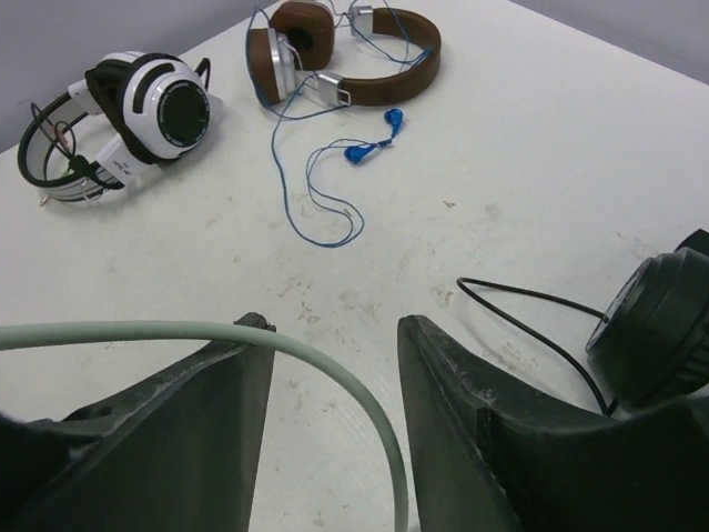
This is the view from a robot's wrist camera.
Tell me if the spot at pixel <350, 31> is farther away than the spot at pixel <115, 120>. Yes
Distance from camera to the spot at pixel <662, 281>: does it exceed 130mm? Yes
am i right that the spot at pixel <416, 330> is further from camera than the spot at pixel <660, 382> No
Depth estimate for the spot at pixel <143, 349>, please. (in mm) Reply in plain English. Depth: 401mm.
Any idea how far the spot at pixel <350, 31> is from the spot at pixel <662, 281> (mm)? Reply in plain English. Looks like 502mm.
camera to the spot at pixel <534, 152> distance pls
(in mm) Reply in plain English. 457mm from the camera.
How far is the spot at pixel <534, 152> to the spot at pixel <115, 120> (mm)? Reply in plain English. 404mm or so.
